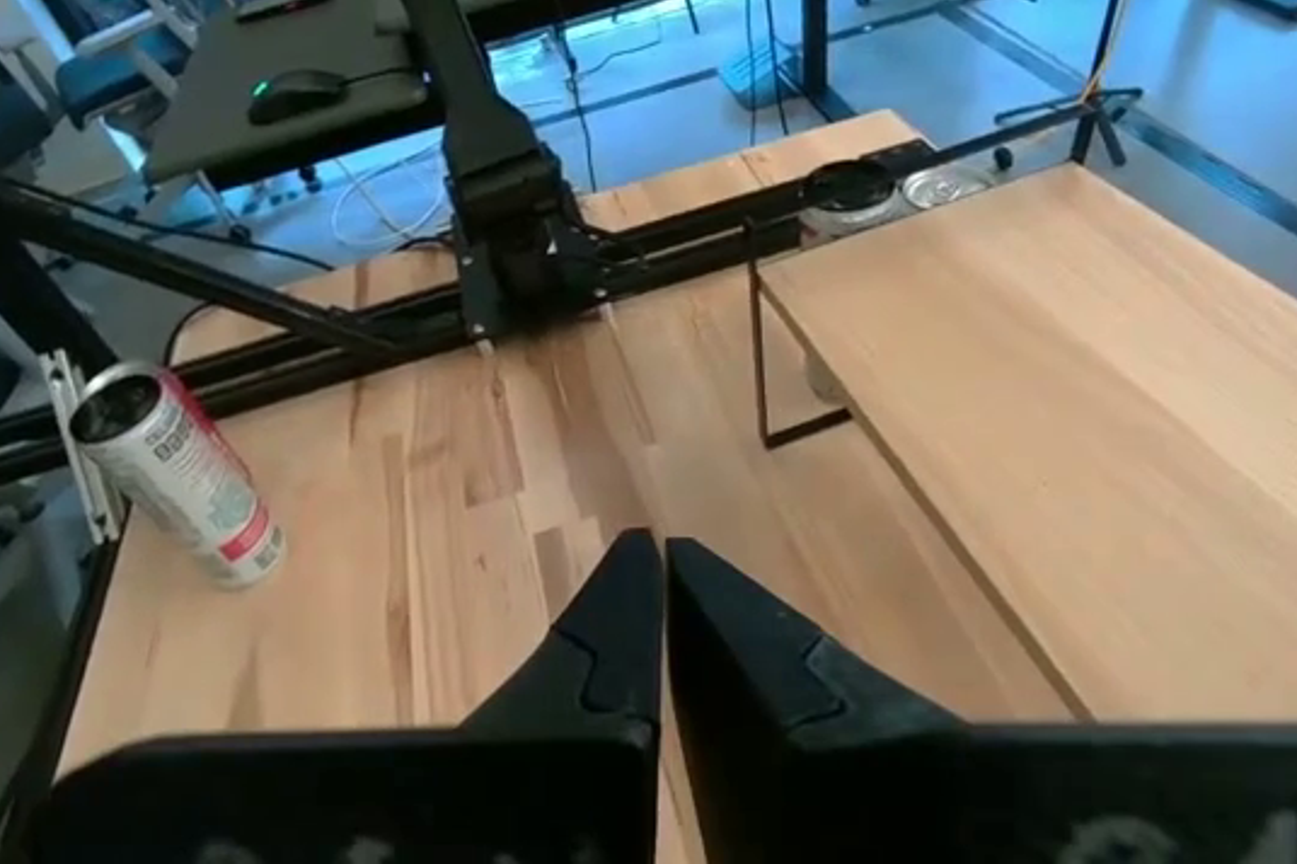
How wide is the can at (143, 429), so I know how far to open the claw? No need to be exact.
Looks like 6 cm.
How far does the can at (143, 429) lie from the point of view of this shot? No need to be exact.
It's about 45 cm away.
